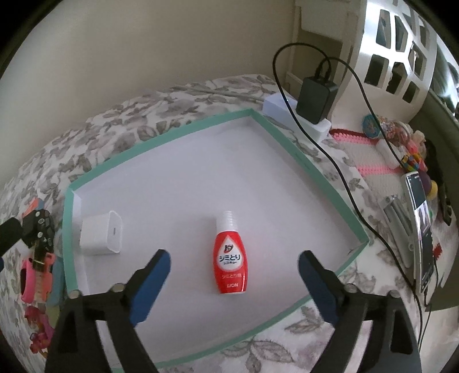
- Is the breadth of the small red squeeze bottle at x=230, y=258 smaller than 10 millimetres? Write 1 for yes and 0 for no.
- 0
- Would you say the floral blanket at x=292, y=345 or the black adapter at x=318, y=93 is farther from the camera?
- the black adapter
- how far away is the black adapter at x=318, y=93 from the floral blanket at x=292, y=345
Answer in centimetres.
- 28.9 centimetres
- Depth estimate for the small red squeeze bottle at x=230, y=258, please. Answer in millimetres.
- 136 millimetres
